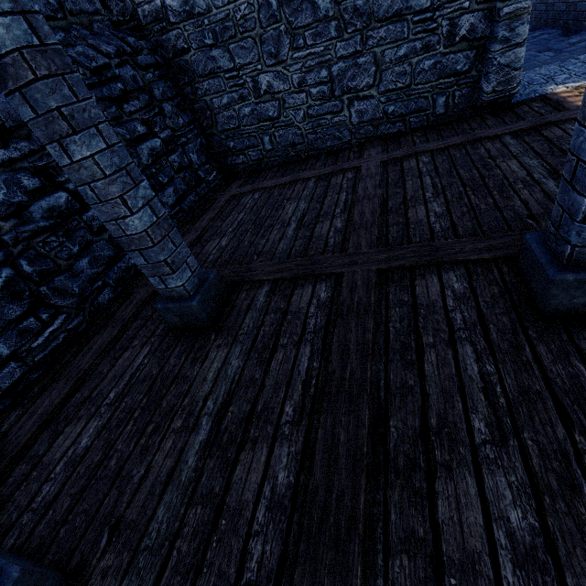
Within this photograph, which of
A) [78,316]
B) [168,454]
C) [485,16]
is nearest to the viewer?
[168,454]

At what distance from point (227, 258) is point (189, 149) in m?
3.33

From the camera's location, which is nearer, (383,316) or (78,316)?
(383,316)

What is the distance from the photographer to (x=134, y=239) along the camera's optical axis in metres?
2.50

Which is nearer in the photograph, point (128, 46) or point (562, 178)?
point (562, 178)

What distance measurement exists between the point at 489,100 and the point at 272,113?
4.02 m

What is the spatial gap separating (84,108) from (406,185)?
3720 mm

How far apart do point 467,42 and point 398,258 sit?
15.0ft

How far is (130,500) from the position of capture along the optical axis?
198cm

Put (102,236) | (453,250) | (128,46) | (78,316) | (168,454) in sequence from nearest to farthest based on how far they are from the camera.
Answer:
(168,454)
(453,250)
(78,316)
(102,236)
(128,46)

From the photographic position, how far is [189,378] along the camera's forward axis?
264cm

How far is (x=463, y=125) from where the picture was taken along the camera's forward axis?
5.17 m

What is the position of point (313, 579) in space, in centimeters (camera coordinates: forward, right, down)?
(139, 10, 135)

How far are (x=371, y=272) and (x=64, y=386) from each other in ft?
11.0

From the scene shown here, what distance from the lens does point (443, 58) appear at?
5.00 metres

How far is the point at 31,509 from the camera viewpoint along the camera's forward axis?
7.03ft

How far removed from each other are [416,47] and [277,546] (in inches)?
270

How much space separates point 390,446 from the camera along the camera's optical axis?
174 centimetres

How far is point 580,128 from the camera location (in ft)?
5.11

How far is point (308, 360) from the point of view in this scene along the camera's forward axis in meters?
2.39

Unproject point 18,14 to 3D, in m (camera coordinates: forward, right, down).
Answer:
(1.72, -1.61, -1.63)

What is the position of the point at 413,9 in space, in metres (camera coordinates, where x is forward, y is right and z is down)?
(4.70, 1.93, -4.54)

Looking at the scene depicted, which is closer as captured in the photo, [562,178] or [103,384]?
[562,178]
